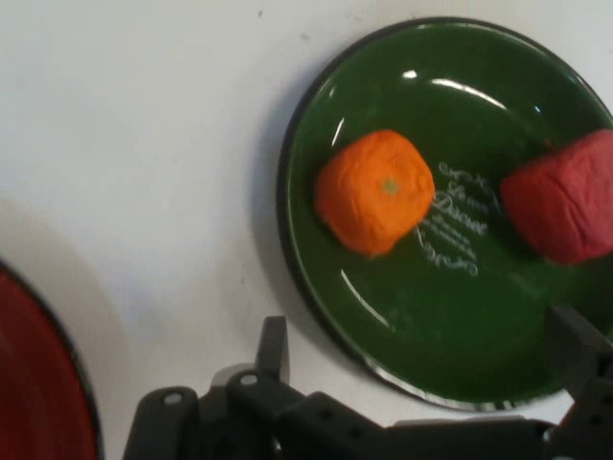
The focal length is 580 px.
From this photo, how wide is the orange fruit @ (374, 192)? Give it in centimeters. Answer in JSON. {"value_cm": 6.4}
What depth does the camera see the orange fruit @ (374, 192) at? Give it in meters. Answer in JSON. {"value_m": 0.300}
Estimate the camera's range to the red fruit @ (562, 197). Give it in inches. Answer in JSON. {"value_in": 12.3}
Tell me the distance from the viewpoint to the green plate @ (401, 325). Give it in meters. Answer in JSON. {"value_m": 0.334}
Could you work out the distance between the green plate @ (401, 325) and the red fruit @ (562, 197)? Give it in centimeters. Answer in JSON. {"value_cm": 11.2}
